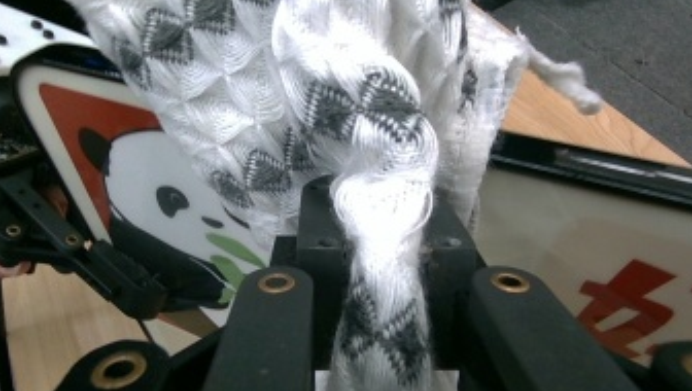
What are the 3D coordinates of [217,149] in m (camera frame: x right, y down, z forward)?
(-0.027, -0.010, 0.092)

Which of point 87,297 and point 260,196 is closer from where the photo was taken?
point 260,196

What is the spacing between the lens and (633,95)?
47.25 inches

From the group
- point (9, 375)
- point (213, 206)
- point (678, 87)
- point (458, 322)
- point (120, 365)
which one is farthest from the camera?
point (678, 87)

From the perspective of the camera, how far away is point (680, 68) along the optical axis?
4.009ft

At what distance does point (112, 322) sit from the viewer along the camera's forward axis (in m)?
0.40

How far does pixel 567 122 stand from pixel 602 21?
3.728 ft

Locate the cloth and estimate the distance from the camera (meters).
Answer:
(307, 66), 0.075 meters

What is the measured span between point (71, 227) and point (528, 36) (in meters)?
1.42

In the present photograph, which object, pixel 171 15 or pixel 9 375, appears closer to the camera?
pixel 171 15

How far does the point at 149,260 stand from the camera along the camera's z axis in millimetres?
197

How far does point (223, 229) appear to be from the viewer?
0.16 metres

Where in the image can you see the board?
(616, 241)

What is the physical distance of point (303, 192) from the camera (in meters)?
0.09

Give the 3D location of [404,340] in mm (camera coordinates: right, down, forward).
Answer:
(10, 24, 74)

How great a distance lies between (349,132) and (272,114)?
0.67 inches

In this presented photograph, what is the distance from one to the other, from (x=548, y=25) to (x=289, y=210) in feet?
4.90

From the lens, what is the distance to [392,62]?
74mm

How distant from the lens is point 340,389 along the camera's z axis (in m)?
0.08
